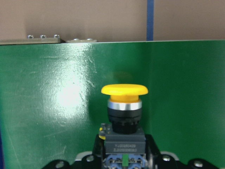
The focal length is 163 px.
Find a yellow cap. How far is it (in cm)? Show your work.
Position in the image: (124, 90)
Opposite edges: (102, 93), (147, 93)
Apparent size = 147 − 102 = 45 px
Actual size ≈ 4.1 cm
Distance from the camera = focal length × actual size ÷ apparent size = 163 × 4.1 ÷ 45 = 14.9 cm
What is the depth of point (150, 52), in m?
0.18
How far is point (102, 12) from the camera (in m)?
0.24
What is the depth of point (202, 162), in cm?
10.3
